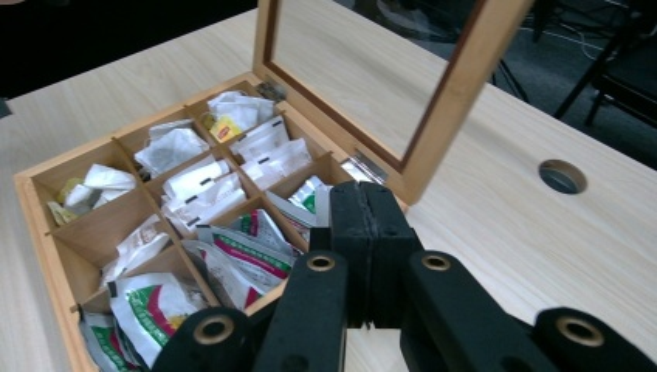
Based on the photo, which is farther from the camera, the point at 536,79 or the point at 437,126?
the point at 536,79

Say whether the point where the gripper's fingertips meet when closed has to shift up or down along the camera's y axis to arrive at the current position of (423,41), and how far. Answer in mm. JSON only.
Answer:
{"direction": "up", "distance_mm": 104}

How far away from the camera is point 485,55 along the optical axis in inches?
7.31

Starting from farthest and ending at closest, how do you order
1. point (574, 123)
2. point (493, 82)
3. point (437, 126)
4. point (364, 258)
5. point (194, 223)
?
point (493, 82) → point (574, 123) → point (194, 223) → point (437, 126) → point (364, 258)

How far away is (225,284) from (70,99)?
1.288 ft

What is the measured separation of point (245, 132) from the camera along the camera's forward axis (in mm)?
304

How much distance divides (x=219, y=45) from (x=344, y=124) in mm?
349

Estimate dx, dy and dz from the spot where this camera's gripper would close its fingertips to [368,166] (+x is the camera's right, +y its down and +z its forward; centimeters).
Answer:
(2.4, -2.2, 16.3)

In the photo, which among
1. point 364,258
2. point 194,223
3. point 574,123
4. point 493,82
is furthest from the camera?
point 493,82

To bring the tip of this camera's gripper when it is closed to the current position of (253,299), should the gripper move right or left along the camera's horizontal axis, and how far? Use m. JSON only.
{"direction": "left", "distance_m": 0.058}

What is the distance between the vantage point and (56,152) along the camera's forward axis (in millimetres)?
393

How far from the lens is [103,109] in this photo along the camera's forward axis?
43.9 cm

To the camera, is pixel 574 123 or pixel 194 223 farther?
pixel 574 123

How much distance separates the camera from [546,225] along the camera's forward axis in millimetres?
330

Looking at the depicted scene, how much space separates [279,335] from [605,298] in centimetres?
34.6

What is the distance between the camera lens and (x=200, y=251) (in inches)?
9.47

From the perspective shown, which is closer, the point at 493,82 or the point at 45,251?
the point at 45,251

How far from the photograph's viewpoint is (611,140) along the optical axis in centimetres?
125.5

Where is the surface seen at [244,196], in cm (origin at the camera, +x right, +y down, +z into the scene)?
(-6.6, 0.8, 26.5)

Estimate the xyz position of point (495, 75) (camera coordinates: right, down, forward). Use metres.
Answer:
(0.768, -0.506, 1.537)

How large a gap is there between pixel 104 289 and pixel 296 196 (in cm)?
14.6

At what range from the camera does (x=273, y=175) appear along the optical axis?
0.295m

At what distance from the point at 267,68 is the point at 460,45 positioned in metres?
0.205

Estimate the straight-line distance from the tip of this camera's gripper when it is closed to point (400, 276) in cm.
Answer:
3.6

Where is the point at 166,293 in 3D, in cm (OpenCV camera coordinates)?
(-11.0, 7.4, 22.8)

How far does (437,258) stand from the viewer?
7.5cm

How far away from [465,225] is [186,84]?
40.4 cm
